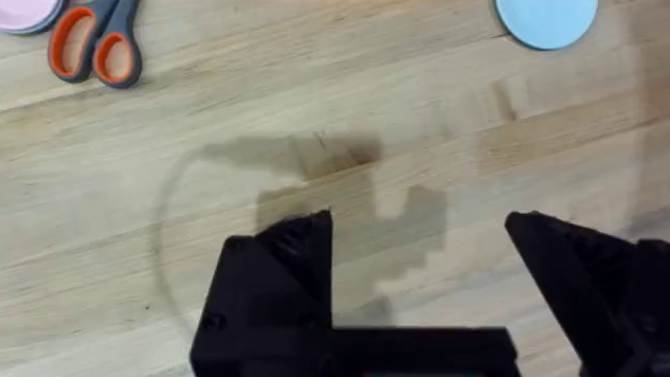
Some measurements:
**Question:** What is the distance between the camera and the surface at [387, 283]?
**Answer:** ~39.9 cm

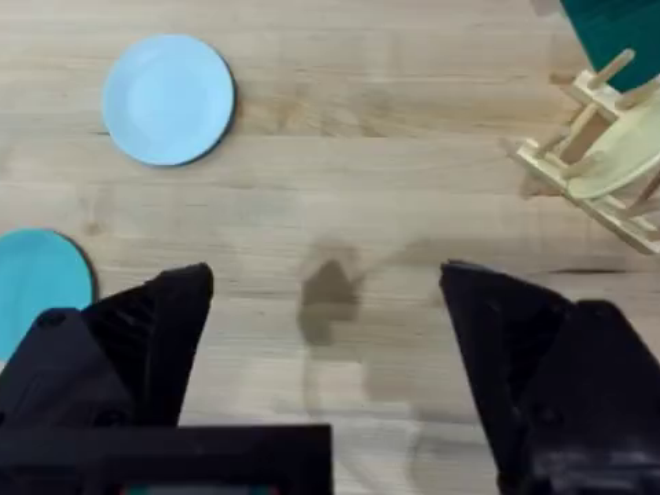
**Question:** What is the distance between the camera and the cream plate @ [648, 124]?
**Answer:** ~32.5 cm

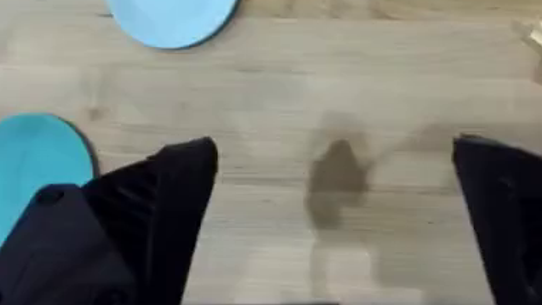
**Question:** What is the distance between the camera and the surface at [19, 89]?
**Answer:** ~46.9 cm

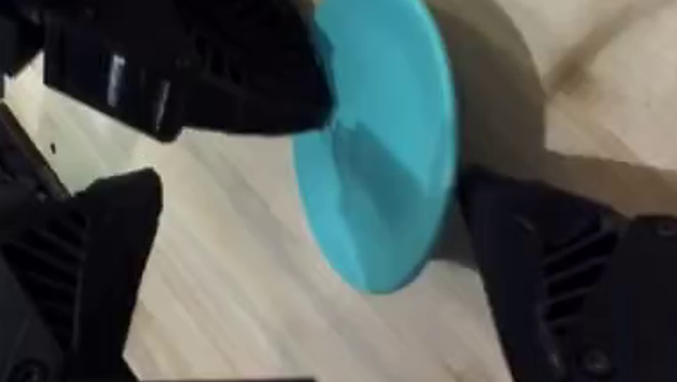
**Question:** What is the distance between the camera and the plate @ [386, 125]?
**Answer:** ~22.9 cm

